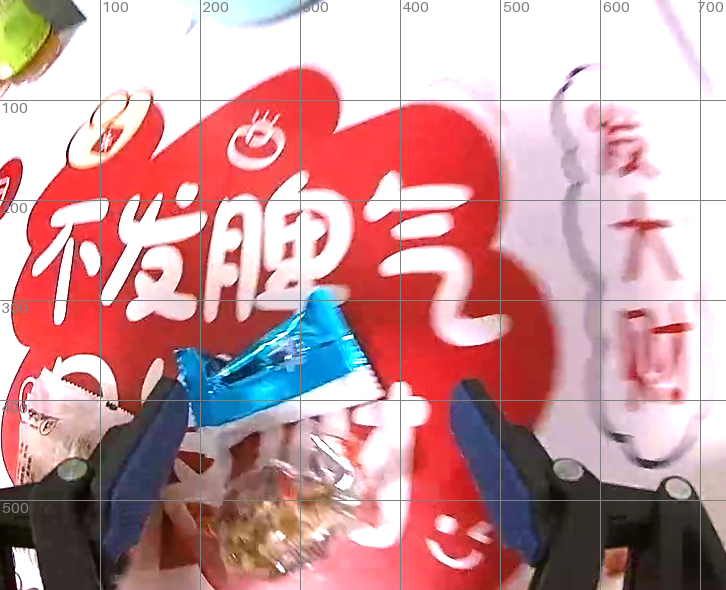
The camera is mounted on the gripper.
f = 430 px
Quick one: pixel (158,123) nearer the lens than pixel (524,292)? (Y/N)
N

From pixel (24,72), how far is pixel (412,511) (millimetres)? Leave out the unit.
469

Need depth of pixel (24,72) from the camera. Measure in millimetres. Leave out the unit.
265

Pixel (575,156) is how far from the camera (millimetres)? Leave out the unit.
194

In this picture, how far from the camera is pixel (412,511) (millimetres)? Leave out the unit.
165

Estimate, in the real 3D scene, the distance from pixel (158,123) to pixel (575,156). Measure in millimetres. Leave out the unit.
251

